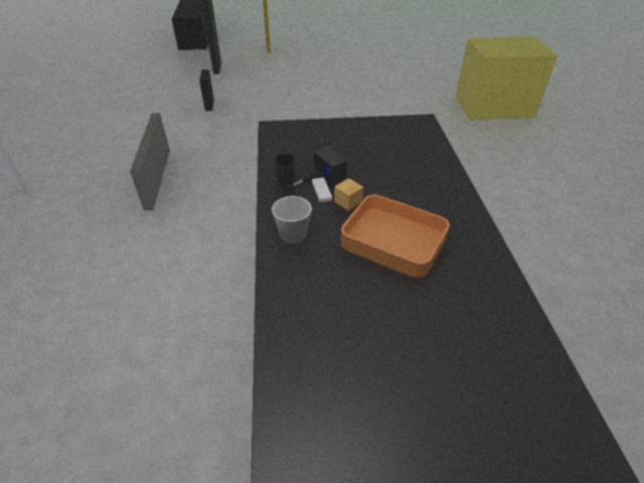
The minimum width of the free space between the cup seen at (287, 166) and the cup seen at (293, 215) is 16 cm.
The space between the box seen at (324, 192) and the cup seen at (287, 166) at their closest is 5 cm.
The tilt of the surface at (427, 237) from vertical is 90°.
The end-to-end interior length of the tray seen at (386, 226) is 21 cm.
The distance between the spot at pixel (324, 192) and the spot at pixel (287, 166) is 12 cm.
